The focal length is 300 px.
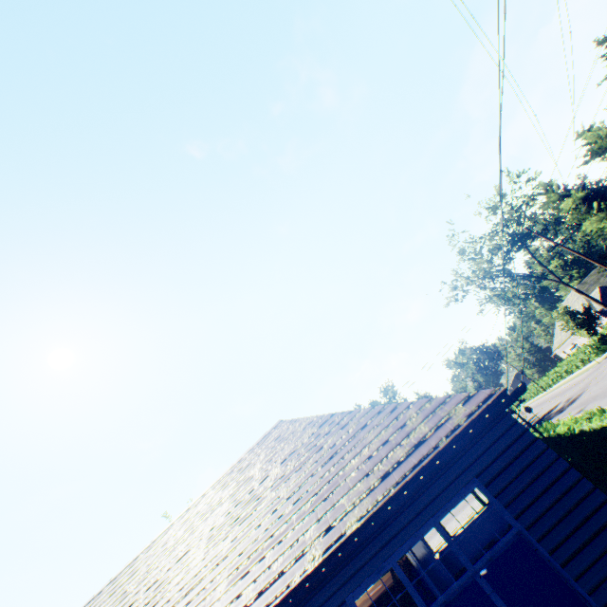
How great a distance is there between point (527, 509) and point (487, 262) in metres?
41.6

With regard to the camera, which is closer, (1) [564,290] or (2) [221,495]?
(2) [221,495]

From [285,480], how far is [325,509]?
2346 millimetres

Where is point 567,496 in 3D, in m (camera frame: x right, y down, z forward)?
(3.86, 2.82, 4.43)

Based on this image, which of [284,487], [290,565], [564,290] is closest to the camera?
[290,565]

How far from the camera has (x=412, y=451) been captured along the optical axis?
546 cm

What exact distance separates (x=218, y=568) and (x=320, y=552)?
11.5 ft

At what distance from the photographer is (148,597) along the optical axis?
8570 millimetres

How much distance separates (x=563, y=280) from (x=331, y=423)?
9526 centimetres

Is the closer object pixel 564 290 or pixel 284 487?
pixel 284 487

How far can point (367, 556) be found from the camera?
5055 mm

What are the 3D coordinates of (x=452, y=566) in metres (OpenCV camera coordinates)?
(6.27, 11.04, 12.73)

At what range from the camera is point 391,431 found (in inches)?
250

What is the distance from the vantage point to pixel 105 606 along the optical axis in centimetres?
1030

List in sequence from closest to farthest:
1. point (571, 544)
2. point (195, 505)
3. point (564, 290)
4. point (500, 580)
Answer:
point (571, 544), point (500, 580), point (195, 505), point (564, 290)

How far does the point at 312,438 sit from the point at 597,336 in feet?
133

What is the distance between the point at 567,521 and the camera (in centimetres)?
433

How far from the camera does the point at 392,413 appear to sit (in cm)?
683

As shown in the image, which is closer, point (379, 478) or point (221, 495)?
point (379, 478)

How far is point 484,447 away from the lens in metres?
5.04

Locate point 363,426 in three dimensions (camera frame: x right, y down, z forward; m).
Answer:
(1.44, 2.94, 7.26)

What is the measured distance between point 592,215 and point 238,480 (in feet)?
95.8

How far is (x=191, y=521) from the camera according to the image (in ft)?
34.8
